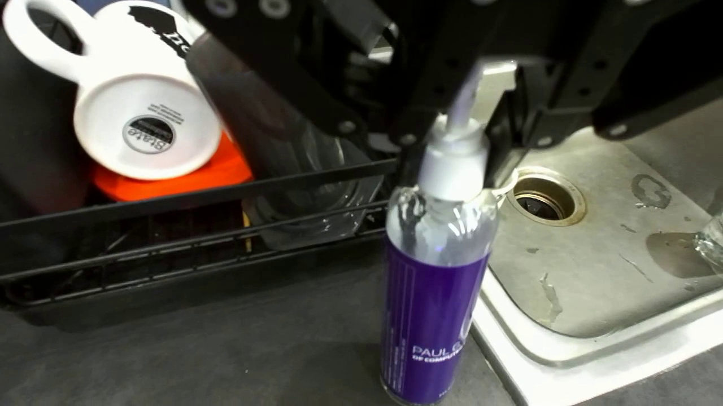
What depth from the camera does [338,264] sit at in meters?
0.31

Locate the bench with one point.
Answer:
(243, 349)

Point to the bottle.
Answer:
(437,304)
